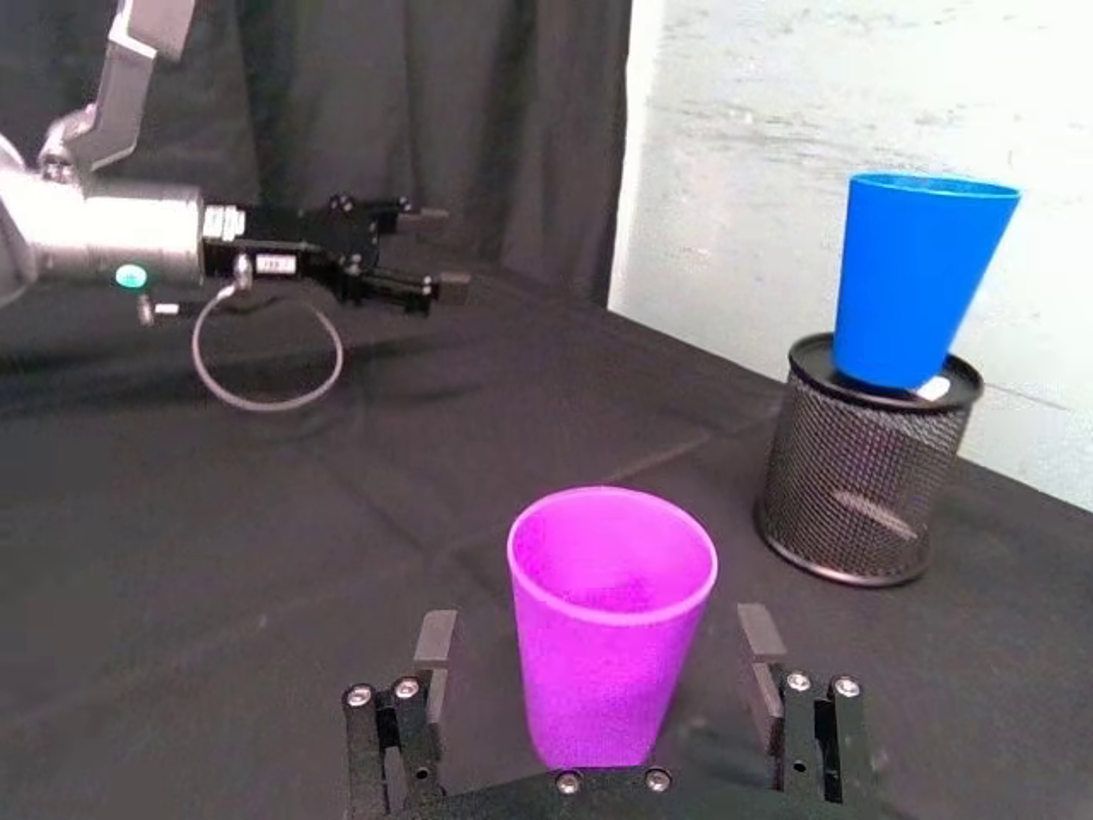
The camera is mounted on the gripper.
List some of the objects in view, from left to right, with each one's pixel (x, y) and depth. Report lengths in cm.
- purple plastic cup: [612, 586], 24.9 cm
- black mesh pen holder: [856, 475], 29.8 cm
- blue plastic cup: [917, 250], 25.6 cm

